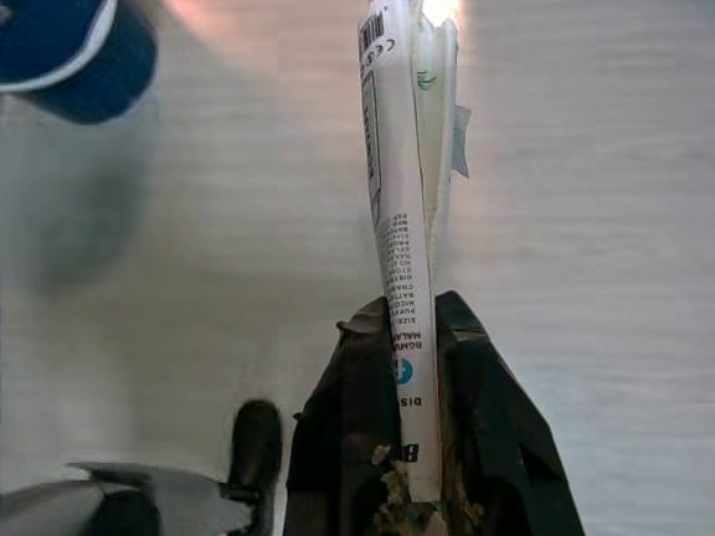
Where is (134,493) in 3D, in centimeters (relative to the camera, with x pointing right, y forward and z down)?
(-15.9, 36.2, 16.1)

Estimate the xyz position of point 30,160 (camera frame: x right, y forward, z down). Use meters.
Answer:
(-0.530, 0.812, -0.174)

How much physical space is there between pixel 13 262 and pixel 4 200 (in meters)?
0.104

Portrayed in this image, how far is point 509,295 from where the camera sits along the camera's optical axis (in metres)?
0.628

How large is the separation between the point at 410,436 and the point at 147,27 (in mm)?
874

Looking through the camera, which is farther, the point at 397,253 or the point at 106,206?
the point at 106,206

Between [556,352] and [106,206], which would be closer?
[556,352]

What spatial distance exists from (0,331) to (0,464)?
0.192 m

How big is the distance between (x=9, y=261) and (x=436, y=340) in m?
0.907

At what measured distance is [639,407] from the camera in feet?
1.945

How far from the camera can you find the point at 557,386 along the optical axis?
0.609 metres

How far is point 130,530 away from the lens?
0.352 m

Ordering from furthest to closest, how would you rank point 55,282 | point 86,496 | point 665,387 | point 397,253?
point 55,282
point 665,387
point 86,496
point 397,253

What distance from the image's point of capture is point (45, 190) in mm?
808

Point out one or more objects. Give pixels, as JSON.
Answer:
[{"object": "flattened paper wrapper", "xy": [405, 189]}]

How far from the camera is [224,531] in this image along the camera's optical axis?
509 mm

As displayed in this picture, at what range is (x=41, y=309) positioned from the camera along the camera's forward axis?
30.77 inches

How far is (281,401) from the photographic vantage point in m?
0.660
